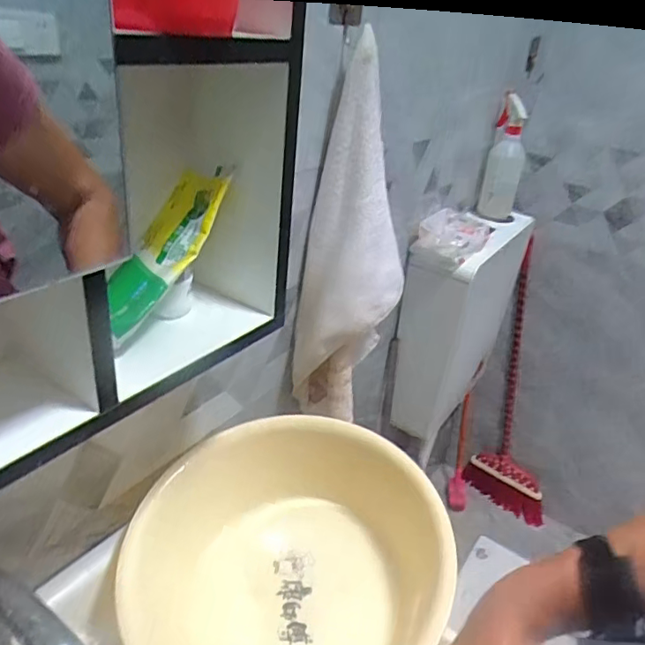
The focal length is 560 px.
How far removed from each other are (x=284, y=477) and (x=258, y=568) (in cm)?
10.0

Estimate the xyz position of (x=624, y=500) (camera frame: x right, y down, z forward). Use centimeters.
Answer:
(86.4, 51.0, 160.5)

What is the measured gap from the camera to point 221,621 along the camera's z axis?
0.561 meters

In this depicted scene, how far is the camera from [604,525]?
64.62 inches

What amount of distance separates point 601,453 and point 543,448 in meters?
0.149

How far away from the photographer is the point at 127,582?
20.85 inches

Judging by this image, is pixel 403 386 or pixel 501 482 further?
pixel 501 482

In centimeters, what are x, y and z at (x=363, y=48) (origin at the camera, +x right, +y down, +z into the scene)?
(4.3, -28.2, 57.7)

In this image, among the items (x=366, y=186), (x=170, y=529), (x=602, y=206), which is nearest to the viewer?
(x=170, y=529)

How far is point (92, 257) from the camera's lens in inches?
23.55

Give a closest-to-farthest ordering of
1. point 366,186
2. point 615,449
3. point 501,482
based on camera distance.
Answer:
point 366,186, point 615,449, point 501,482

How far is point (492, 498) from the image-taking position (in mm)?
1735

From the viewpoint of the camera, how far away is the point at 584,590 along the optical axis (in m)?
0.400

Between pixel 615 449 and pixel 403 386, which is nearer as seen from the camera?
pixel 403 386

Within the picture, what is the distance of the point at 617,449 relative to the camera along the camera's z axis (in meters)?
1.546

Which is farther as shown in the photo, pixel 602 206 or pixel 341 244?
pixel 602 206

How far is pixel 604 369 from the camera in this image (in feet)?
4.714

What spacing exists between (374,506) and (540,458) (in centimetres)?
115.6

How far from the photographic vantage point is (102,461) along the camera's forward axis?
0.558 meters

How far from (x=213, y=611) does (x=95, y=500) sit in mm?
164

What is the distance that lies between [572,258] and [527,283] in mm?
187

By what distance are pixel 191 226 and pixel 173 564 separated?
351 mm

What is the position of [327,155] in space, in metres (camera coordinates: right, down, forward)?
(0.006, -0.190, 0.639)
